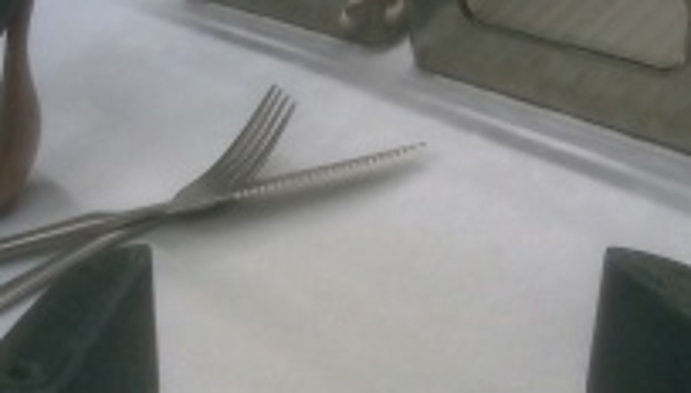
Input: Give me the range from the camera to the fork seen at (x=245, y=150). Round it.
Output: ~29 centimeters.
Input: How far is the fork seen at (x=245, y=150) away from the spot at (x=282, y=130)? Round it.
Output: ~2 centimeters.
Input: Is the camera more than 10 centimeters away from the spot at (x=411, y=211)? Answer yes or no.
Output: Yes.
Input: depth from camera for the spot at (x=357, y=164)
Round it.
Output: ~28 centimeters.
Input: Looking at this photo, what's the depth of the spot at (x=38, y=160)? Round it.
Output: ~33 centimeters.
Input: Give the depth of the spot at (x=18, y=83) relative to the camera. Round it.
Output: ~27 centimeters.
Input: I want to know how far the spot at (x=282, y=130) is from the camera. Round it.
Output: ~30 centimeters.
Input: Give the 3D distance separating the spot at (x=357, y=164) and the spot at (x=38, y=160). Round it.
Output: ~15 centimeters.
